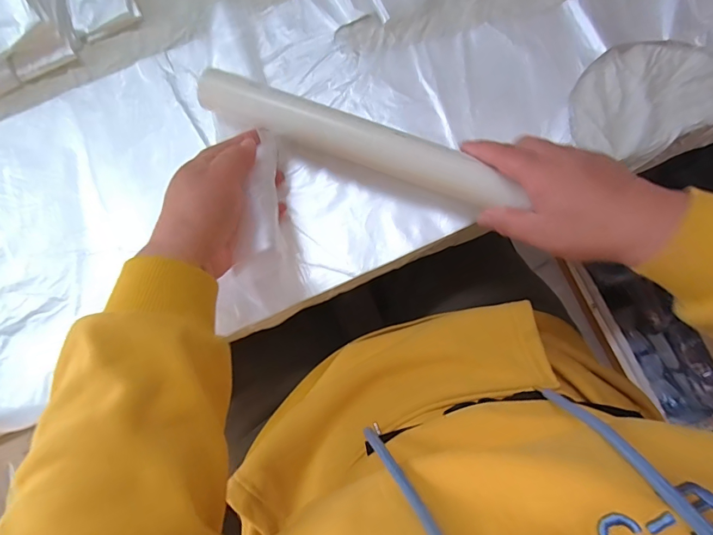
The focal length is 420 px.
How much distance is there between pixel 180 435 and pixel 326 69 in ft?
1.176

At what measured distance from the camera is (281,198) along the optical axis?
390 millimetres

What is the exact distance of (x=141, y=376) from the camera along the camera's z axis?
246 millimetres

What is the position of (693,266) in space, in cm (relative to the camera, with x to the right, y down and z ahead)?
(21.5, -0.1, 26.8)

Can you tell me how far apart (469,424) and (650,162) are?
33.5 centimetres

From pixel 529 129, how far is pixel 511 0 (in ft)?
0.481

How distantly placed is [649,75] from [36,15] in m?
0.605

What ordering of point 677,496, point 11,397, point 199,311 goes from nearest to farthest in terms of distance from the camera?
point 677,496
point 199,311
point 11,397

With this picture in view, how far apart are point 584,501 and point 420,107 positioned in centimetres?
34.7

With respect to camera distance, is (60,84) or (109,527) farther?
(60,84)

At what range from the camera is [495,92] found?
0.417m

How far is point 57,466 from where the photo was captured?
0.713 ft

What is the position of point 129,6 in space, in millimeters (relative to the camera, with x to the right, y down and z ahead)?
(-238, -273, 438)

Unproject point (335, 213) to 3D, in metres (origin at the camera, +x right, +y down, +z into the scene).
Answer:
(-0.021, -0.052, 0.404)

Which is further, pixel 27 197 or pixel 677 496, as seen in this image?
pixel 27 197

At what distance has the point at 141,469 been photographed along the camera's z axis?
0.748ft

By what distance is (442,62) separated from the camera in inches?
16.67

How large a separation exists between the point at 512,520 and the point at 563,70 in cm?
40.4

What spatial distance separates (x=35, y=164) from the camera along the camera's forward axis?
16.47 inches

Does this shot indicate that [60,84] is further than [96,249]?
Yes

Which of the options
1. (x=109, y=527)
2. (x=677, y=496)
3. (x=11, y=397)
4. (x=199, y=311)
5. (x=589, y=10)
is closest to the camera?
(x=677, y=496)

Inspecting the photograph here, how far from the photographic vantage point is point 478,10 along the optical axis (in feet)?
1.443

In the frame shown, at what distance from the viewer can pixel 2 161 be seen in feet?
1.373
